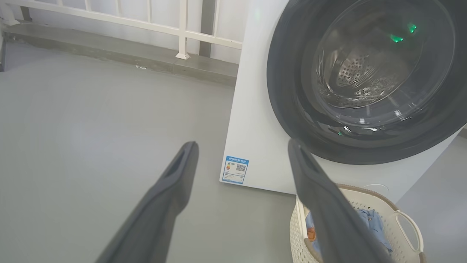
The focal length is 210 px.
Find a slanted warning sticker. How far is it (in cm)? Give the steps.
Pixel: (237, 164)
Edges: (224, 168), (245, 172)
Size in the image = sqrt((245 - 224)^2 + (172 - 168)^2) = 21 px
Actual size ≈ 6.3 cm
Depth = focal length * actual size / size in the image = 210 * 6.3 / 21 = 63.0 cm
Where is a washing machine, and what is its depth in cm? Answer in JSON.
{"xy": [381, 39], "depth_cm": 44.8}
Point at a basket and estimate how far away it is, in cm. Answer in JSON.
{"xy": [408, 256], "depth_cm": 48.3}
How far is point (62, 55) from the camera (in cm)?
118.3
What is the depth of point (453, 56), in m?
0.417
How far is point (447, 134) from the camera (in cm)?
47.3
